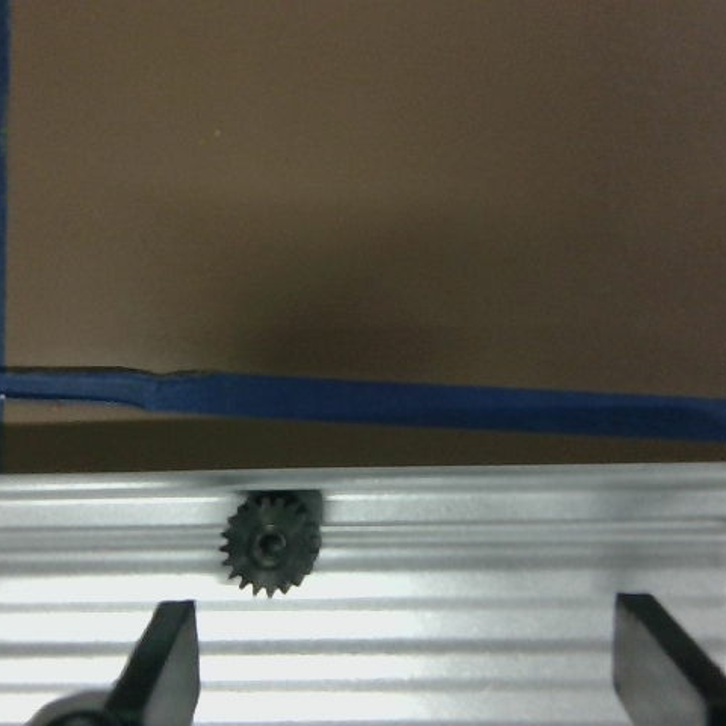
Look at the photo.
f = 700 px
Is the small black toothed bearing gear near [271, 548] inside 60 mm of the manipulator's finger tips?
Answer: yep
